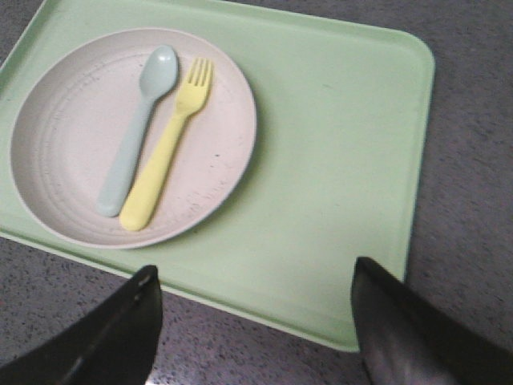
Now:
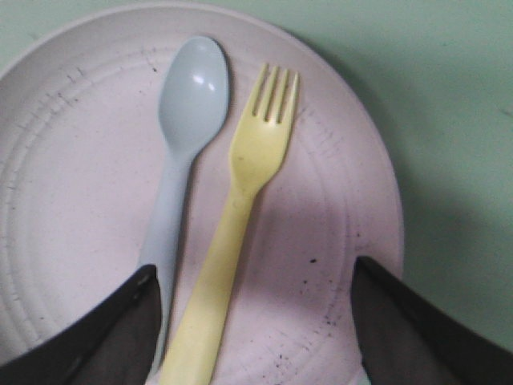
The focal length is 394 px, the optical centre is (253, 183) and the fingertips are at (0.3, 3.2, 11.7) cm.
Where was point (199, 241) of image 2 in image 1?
[153, 145]
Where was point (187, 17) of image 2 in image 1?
[159, 36]
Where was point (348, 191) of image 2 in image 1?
[236, 120]
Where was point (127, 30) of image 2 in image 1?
[128, 43]
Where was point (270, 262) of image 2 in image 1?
[192, 156]
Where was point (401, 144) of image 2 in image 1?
[269, 101]
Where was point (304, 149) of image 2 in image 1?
[216, 100]
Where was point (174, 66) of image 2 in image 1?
[150, 59]
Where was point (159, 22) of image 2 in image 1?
[144, 40]
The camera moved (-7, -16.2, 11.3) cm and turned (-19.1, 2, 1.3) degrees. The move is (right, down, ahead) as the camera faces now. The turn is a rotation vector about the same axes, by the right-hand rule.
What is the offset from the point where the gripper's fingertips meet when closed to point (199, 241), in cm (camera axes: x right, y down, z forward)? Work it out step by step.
Same point in image 1: (153, 145)
Lens distortion: small
Corrected for the turn = (153, 145) rotated by (19.1, -2, -1.3) degrees = (125, 4)
Disparity in y = 4 - 241 = -237 px
Pixels from centre = 4 - 183 = -179 px
Depth = (focal length * move down - pixels from centre * move ahead) / disparity = (394 * (-16.2) - (-179) * 11.3) / (-237) = (-6382.8 - (-2022.7)) / (-237) = -4360.1 / (-237) = 18.4 cm
Right of the camera = (x - centre x) * depth / focal length = (199 - 253) * 18.4 / 394 = -2.5 cm
Down from the camera = (y - centre y) * depth / focal length = (241 - 183) * 18.4 / 394 = 2.7 cm
Offset = (right, down, depth) - fingertips = (-2.5, 2.7, 18.4) - (0.3, 3.2, 11.7) = (-2.8, -0.5, 6.7) cm
Between the fingers? no
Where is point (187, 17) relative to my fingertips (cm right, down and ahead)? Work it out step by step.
Same point in image 1: (159, 36)
Lens distortion: small
Corrected for the turn = (159, 36) rotated by (19.1, -2, -1.3) degrees = (116, -142)
Disparity in y = -142 - 17 = -159 px
Pixels from centre = -142 - 183 = -325 px
Depth = (focal length * move down - pixels from centre * move ahead) / disparity = (394 * (-16.2) - (-325) * 11.3) / (-159) = (-6382.8 - (-3672.5)) / (-159) = -2710.3 / (-159) = 17.0 cm
Right of the camera = (x - centre x) * depth / focal length = (187 - 253) * 17.0 / 394 = -2.8 cm
Down from the camera = (y - centre y) * depth / focal length = (17 - 183) * 17.0 / 394 = -7.2 cm
Offset = (right, down, depth) - fingertips = (-2.8, -7.2, 17.0) - (0.3, 3.2, 11.7) = (-3.1, -10.4, 5.3) cm
Between the fingers? no
